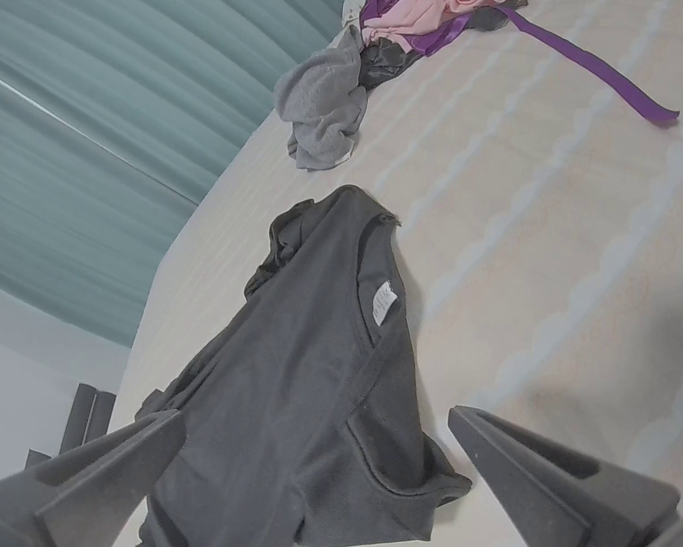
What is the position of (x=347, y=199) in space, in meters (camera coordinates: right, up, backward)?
(0.008, 0.081, -0.317)

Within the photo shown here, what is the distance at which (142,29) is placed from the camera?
94.8cm

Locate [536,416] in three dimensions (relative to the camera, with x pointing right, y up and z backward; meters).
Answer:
(0.102, -0.072, -0.126)

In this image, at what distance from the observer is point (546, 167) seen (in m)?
0.18

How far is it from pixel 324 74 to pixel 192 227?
939 millimetres

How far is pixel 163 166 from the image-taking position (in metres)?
1.42

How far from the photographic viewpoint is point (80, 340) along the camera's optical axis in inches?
73.41

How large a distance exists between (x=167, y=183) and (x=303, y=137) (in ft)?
4.93

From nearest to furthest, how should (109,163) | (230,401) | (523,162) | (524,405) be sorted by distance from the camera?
(524,405) < (523,162) < (230,401) < (109,163)

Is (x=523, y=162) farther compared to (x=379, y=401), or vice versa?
(x=523, y=162)

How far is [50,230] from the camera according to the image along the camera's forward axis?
54.03 inches

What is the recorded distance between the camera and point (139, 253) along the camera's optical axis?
1710 mm

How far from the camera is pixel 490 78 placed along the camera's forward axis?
26.0cm

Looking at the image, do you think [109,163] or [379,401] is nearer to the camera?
[379,401]

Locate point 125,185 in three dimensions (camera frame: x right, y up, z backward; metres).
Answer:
(-1.281, 0.532, -1.406)

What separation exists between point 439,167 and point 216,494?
1.320 ft

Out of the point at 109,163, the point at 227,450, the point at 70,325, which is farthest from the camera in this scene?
the point at 70,325

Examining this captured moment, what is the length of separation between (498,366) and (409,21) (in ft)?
1.59

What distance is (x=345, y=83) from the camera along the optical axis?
1.360ft

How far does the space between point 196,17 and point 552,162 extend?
166.3 cm

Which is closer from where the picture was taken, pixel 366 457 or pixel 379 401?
pixel 366 457

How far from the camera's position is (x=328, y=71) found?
40.1cm

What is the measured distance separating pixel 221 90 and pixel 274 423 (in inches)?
63.42
